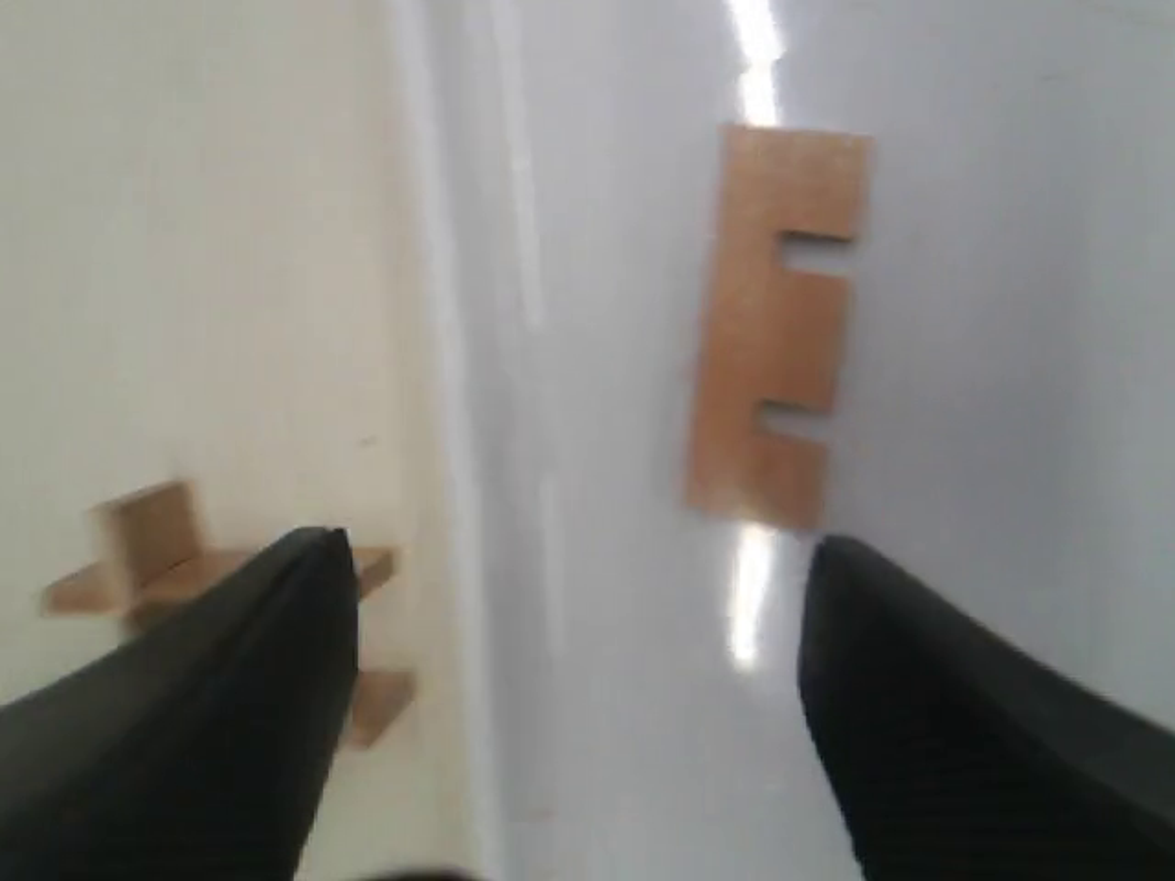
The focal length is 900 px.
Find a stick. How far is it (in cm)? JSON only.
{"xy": [775, 325], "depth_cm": 17.1}
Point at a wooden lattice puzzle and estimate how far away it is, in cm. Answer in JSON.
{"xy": [162, 553], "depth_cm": 21.1}
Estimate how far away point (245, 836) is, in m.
0.088
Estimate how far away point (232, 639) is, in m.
0.086
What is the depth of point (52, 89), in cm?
20.7
